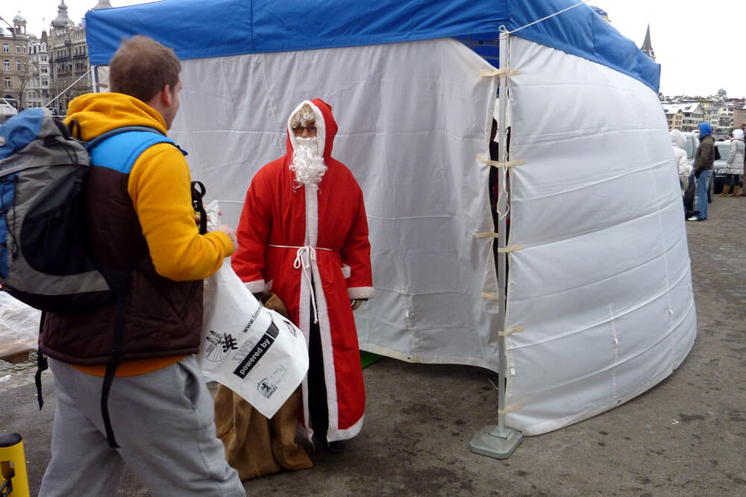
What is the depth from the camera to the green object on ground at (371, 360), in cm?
503.9
